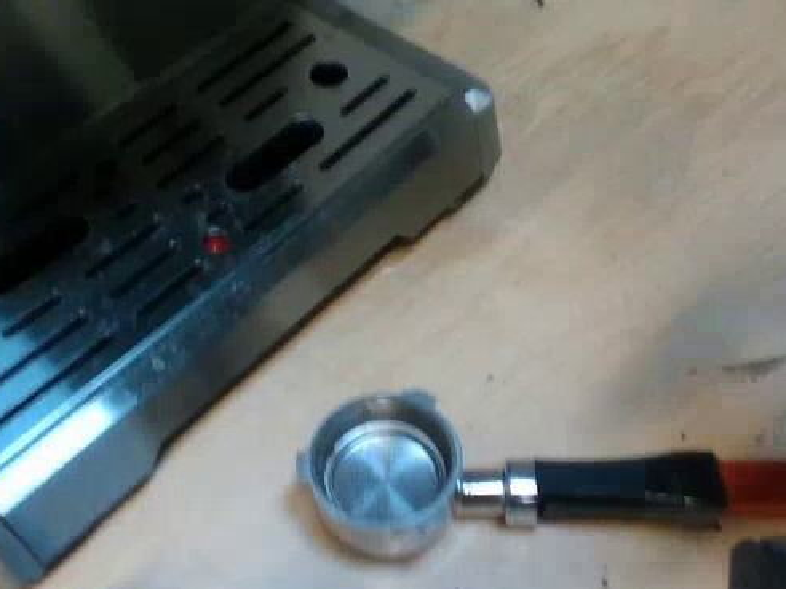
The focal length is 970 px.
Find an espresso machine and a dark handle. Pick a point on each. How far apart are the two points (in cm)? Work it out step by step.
Espresso machine: at (77, 206), depth ≈ 42.2 cm
Dark handle: at (676, 487), depth ≈ 37.4 cm
Offset across the image ≈ 27.0 cm
Depth offset = 42.2 - 37.4 = 4.8 cm
Total distance = sqrt(offset across the image^2 + depth offset^2) = sqrt(27.0^2 + 4.8^2) = 27.4 cm
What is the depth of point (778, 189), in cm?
49.8
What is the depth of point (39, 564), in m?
0.371
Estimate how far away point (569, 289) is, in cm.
46.5
